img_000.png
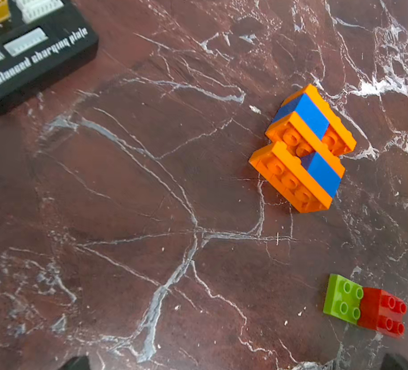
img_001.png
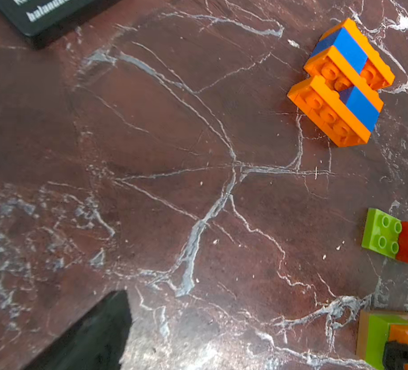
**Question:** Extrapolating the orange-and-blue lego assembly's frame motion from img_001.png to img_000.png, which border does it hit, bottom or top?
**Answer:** bottom

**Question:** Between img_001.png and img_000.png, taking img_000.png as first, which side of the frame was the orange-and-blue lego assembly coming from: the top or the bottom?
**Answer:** the bottom

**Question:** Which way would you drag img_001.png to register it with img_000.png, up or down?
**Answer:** down

